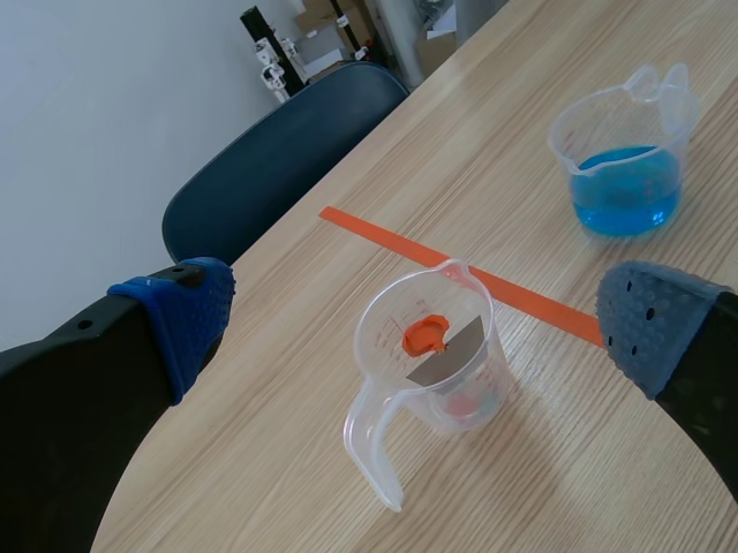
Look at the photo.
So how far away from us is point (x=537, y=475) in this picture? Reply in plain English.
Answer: From the lens, point (x=537, y=475) is about 277 mm away.
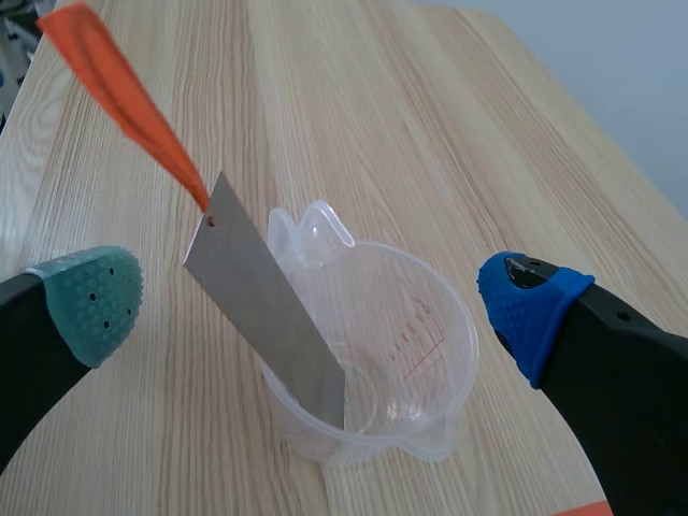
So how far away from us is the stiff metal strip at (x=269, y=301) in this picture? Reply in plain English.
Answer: From the lens, the stiff metal strip at (x=269, y=301) is about 162 mm away.
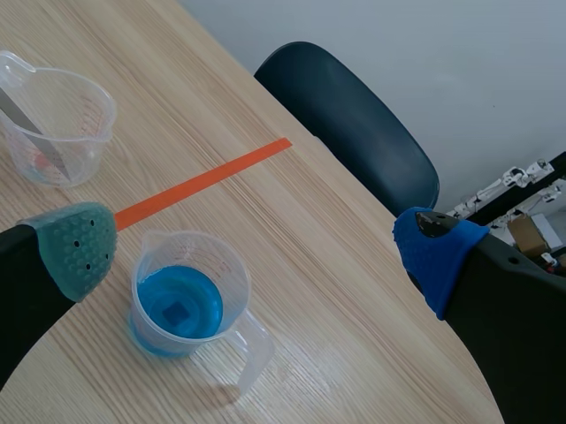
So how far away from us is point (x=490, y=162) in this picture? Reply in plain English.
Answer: From the lens, point (x=490, y=162) is about 1551 mm away.
